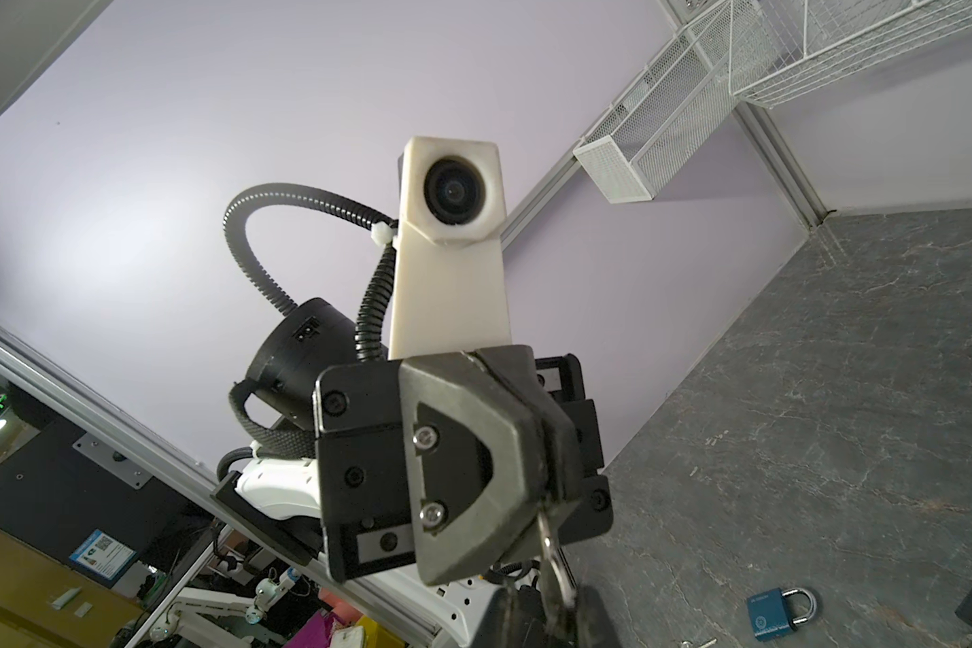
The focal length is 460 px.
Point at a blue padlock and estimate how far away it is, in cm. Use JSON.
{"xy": [773, 623], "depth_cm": 42.7}
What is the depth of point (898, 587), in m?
0.387
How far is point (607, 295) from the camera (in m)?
0.793
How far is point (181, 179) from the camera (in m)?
0.636
